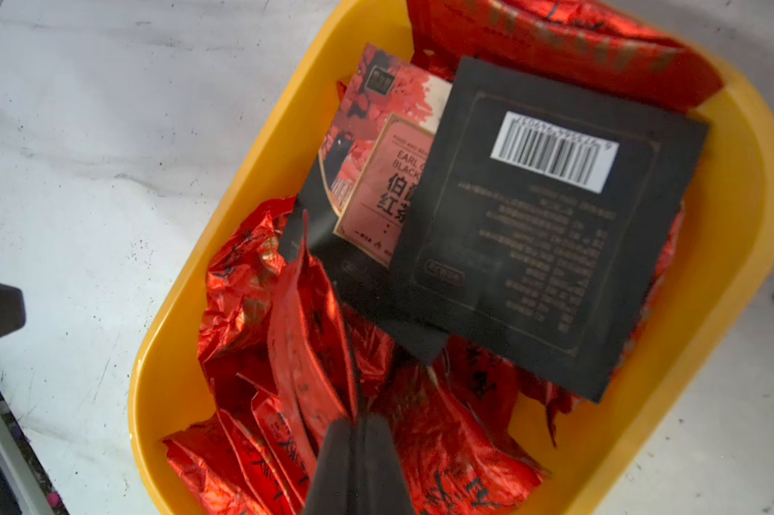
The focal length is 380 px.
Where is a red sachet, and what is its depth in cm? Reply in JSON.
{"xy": [541, 30], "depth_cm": 12.2}
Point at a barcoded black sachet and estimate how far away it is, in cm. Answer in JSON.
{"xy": [559, 170], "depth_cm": 12.2}
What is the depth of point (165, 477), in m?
0.165
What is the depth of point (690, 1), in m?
0.171
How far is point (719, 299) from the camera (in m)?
0.107
